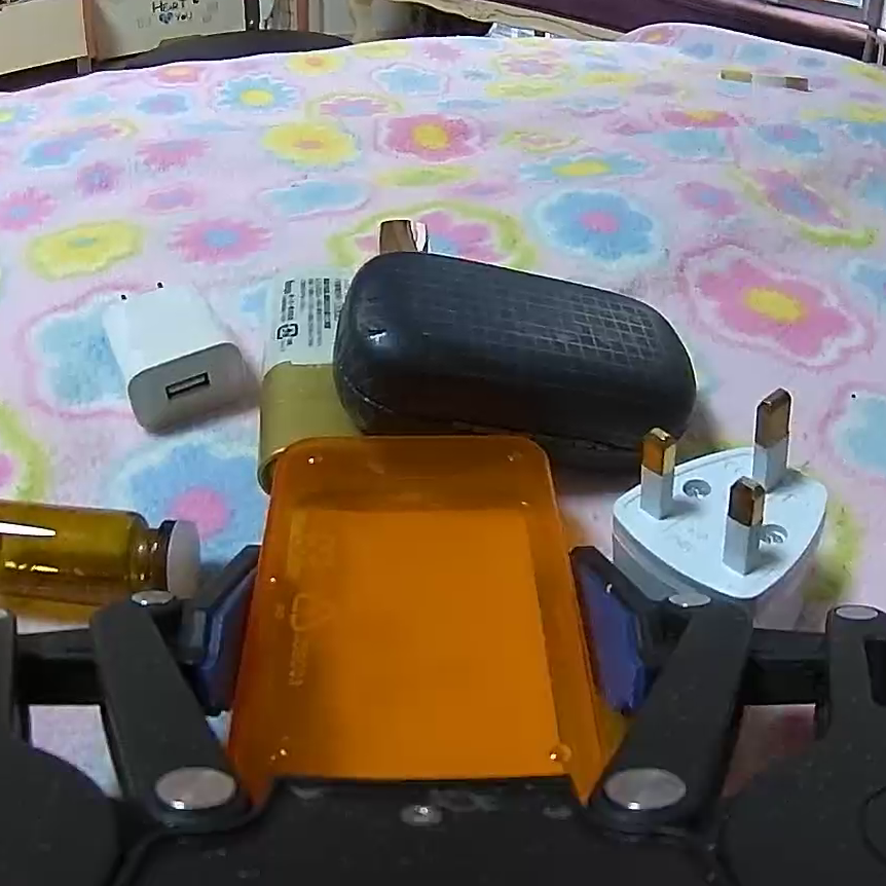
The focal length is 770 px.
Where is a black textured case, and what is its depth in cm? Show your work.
Location: (510, 346)
Opposite edges: (336, 331), (696, 394)
Size in the image = √((696 − 336)² + (394 − 331)²) = 365 px
Physical size ≈ 8.4 cm
Distance = focal length × physical size ÷ size in the image = 770 × 8.4 ÷ 365 = 17.7 cm
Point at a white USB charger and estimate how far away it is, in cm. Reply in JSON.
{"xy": [180, 355], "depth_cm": 19.2}
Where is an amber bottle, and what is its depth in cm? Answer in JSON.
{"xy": [68, 552], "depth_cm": 14.4}
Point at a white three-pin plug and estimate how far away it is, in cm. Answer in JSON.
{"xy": [725, 537], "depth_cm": 10.9}
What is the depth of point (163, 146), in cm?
37.2
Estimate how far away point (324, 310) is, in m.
0.210
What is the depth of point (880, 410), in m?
0.190
